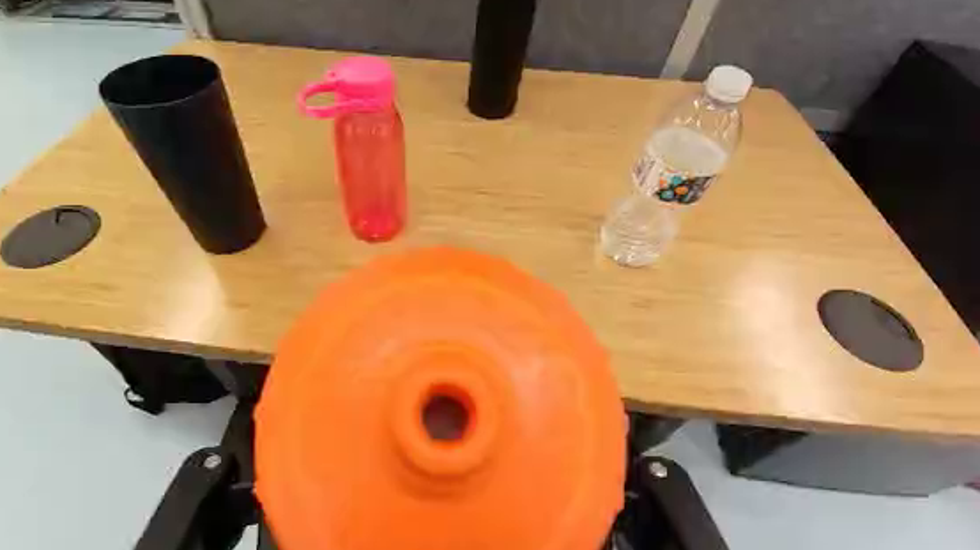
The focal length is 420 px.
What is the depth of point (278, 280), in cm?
41.5
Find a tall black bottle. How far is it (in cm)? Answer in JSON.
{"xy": [508, 7], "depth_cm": 51.0}
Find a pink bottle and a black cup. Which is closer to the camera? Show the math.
Pink bottle: pixel (370, 168), depth ≈ 38.3 cm
Black cup: pixel (188, 158), depth ≈ 34.1 cm
Compare the depths: 34.1 < 38.3
Answer: black cup
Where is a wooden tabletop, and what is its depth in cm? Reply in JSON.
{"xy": [517, 211], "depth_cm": 48.9}
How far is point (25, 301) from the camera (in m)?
0.388
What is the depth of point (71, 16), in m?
2.527
